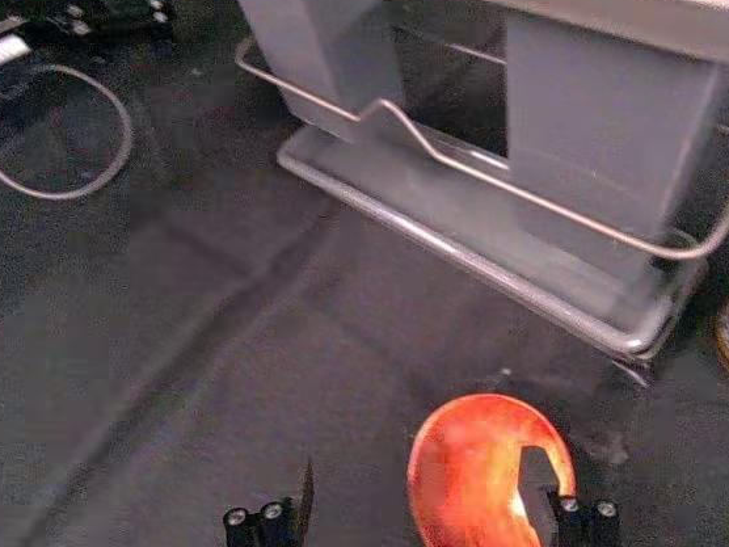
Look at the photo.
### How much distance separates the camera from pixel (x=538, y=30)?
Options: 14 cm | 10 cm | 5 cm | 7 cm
14 cm

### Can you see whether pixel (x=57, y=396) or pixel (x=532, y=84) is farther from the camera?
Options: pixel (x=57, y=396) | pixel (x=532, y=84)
pixel (x=57, y=396)

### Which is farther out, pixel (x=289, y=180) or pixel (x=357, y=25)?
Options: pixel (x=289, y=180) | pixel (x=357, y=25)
pixel (x=289, y=180)

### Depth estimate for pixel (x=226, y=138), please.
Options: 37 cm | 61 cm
37 cm

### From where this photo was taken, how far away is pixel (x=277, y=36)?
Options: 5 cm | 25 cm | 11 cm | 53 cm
25 cm

